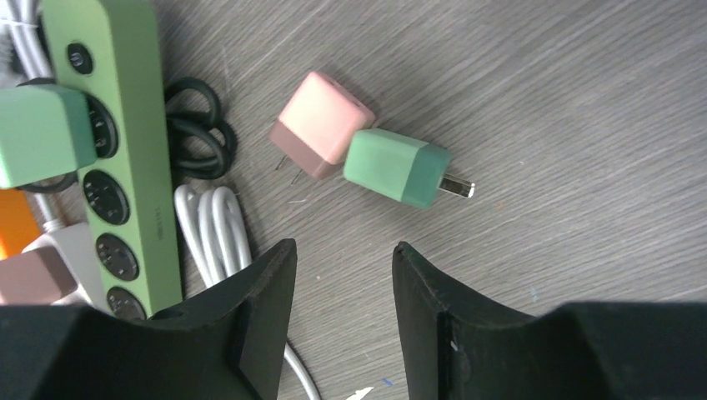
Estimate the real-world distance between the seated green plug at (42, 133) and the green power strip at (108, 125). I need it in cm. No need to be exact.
~3 cm
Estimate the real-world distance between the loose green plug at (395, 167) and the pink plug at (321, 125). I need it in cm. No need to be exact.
~5 cm
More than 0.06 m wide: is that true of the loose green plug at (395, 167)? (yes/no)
no
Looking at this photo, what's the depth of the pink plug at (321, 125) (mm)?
~187 mm
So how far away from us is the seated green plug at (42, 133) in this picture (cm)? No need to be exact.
~17 cm
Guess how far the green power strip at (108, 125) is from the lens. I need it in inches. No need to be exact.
~7 in
